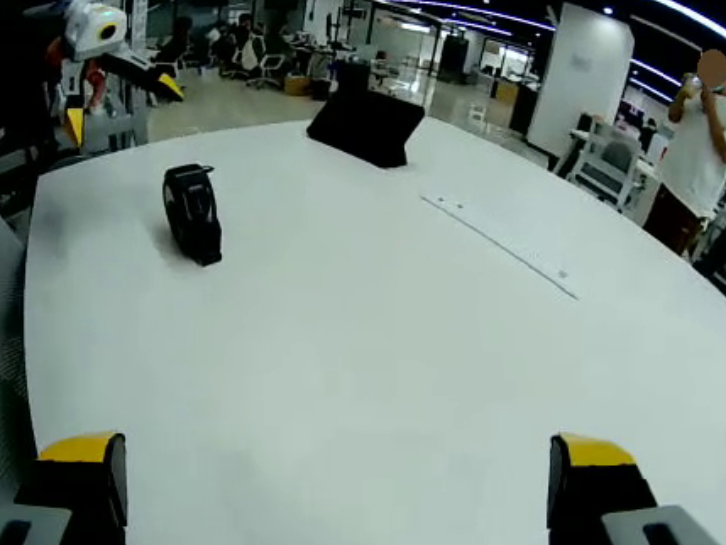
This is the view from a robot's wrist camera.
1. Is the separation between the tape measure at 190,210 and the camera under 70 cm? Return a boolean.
true
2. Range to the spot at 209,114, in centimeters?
About 339.8 cm from the camera.
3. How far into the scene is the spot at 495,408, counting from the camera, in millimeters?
278 mm or so.
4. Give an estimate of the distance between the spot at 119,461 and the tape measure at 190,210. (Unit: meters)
Approximately 0.291 m.
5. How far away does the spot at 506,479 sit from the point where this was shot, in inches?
Looks like 8.9 in.
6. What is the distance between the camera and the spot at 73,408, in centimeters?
19.0 cm from the camera.
